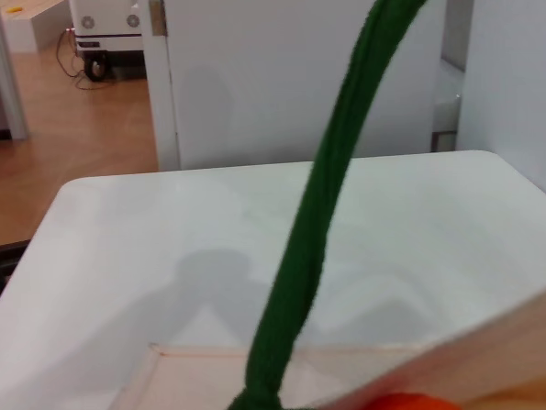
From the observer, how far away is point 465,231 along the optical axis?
58.8 cm

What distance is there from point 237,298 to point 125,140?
91.80 inches

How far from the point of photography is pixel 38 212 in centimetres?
208.0

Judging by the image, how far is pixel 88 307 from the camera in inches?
19.71

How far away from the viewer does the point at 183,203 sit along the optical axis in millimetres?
676

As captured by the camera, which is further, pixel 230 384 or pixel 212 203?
pixel 212 203

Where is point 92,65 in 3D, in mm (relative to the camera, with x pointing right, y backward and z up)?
(-1126, -3519, 871)

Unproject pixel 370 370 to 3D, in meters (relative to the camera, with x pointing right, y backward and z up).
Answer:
(0.073, -0.419, -0.125)

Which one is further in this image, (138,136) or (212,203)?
(138,136)

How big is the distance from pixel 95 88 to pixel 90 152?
1.068 meters

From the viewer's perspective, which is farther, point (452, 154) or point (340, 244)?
point (452, 154)

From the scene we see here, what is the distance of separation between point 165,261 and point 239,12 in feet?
1.205

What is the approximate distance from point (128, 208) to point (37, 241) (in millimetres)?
107

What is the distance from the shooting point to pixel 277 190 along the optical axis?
0.700m

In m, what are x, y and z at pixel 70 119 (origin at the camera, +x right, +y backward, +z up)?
(-1.070, -2.980, 0.451)

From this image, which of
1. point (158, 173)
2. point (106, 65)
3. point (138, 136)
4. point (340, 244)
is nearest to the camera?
point (340, 244)

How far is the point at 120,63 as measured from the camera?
3546mm

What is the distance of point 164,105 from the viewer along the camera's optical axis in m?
0.793

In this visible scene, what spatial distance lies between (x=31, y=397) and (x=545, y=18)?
62.4cm

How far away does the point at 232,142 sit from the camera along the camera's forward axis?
0.821 meters

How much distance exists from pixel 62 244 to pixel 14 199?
5.778 ft

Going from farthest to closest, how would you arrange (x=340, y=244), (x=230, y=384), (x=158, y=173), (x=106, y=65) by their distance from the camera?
(x=106, y=65) > (x=158, y=173) > (x=340, y=244) > (x=230, y=384)

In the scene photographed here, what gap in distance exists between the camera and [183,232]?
613mm
